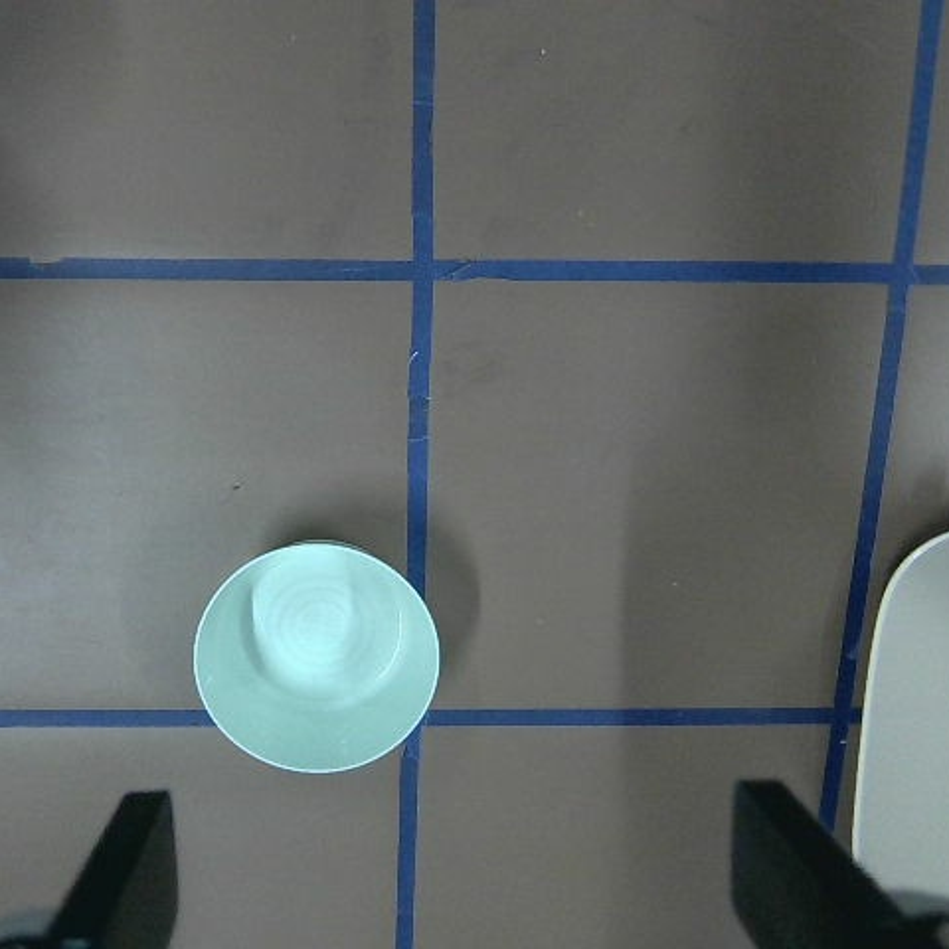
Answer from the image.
How much does the wrist need to advance for the fingertips to be even with the mint-green bowl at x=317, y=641?
A. 603 millimetres
B. 318 millimetres
B.
Which way, and how far, should the hand shift sideways to be centered on the mint-green bowl?
A. right: 46 millimetres
B. left: 46 millimetres
B.
